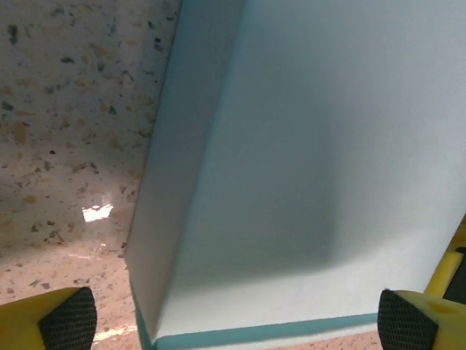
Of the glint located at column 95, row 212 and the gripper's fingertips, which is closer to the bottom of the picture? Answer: the gripper's fingertips
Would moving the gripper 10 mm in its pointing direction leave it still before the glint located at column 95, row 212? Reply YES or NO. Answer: YES
